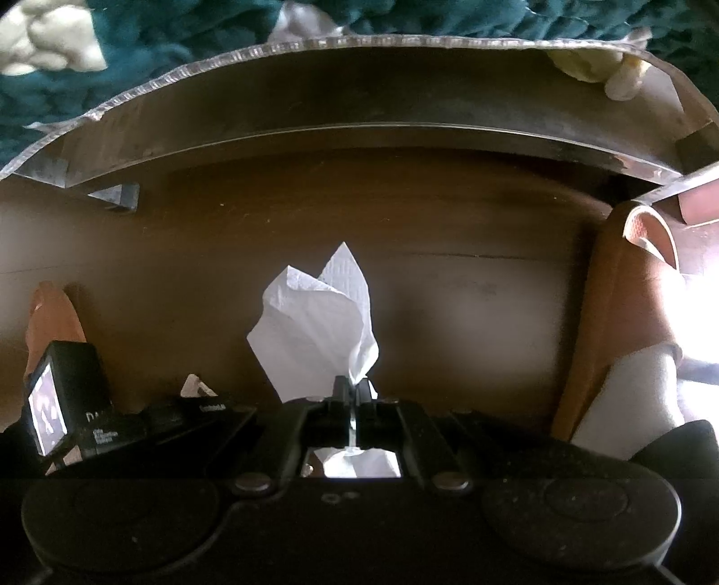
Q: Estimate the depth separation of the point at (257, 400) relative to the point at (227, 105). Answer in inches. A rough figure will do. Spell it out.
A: five inches
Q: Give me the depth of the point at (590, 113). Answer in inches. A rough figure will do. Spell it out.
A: six inches
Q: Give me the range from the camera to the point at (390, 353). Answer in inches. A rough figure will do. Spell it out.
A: eleven inches
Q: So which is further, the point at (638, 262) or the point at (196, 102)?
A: the point at (638, 262)
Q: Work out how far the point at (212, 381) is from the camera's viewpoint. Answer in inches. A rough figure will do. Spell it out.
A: twelve inches
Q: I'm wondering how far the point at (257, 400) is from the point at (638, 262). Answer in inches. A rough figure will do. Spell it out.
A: fourteen inches
